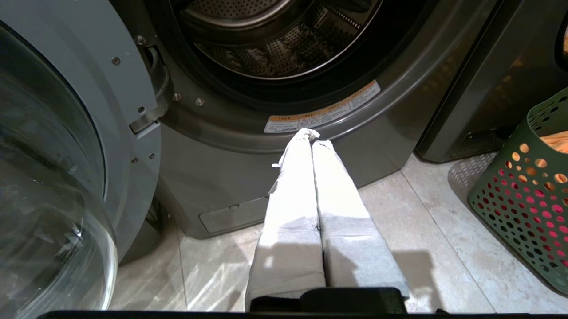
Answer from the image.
Q1. Is pixel (513, 123) or is pixel (487, 79) the farther one from the camera? Use a full sentence.
A1. Measured from the camera, the farther of pixel (513, 123) and pixel (487, 79) is pixel (513, 123).

Q2. Please report the distance between the lens and pixel (524, 72). Use a full sentence.
A2. The camera sees pixel (524, 72) at a depth of 63 centimeters.

Q3. depth of pixel (145, 179)
Use a full sentence.
A3. The distance between the lens and pixel (145, 179) is 38 centimeters.

Q4. Pixel (553, 114) nearer to the lens than pixel (483, 165)?
A4. yes

Q5. Find the depth of the pale tiled floor at (422, 230). Use a full sentence.
A5. The camera is separated from the pale tiled floor at (422, 230) by 78 centimeters.

Q6. So how far away from us is pixel (171, 289) in this picture? Use a full sentence.
A6. From where the picture was taken, pixel (171, 289) is about 70 centimeters away.

Q7. Calculate the distance from pixel (553, 114) to the pale tiled floor at (422, 230). Use a full sentence.
A7. The distance from pixel (553, 114) to the pale tiled floor at (422, 230) is 42 centimeters.

